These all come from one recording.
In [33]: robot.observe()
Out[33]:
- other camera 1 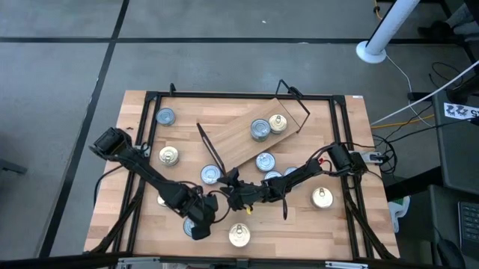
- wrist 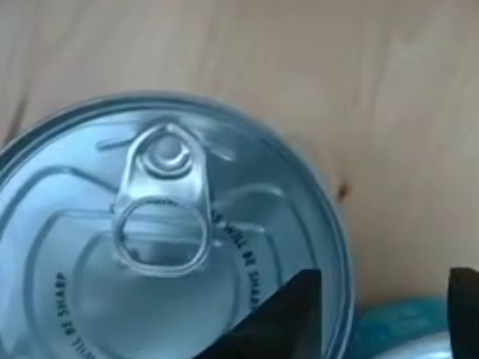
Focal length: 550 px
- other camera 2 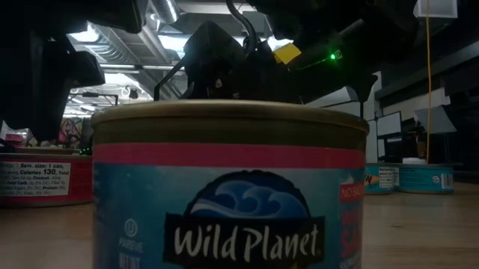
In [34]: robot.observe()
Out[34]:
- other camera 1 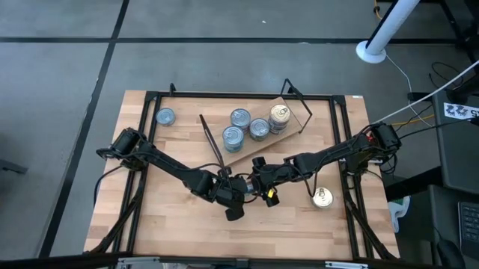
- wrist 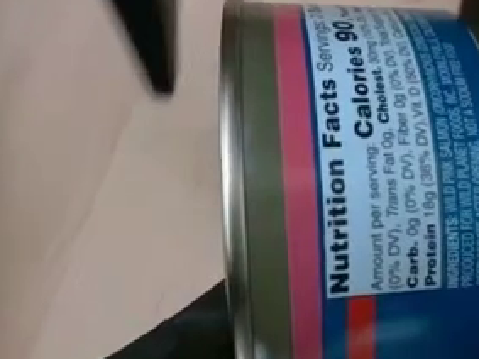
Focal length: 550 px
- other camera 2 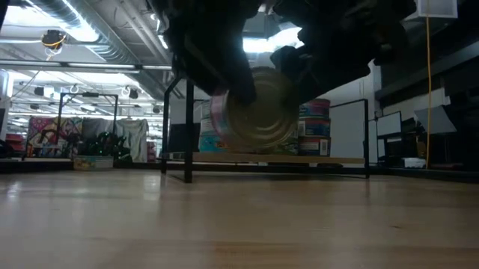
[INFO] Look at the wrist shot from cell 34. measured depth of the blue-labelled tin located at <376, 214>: 7.2 cm
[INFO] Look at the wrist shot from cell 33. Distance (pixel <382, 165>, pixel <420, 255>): 2.8 cm
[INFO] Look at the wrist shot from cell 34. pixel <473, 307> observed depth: 7.2 cm
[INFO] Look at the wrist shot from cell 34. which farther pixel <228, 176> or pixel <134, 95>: pixel <134, 95>
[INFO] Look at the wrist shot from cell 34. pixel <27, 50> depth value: 22.8 cm
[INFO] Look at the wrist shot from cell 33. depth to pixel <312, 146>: 14.6 cm
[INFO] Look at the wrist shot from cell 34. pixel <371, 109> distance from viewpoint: 7.6 cm
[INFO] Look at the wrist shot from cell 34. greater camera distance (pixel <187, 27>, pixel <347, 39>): pixel <187, 27>
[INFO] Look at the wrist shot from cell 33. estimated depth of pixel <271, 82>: 14.5 cm
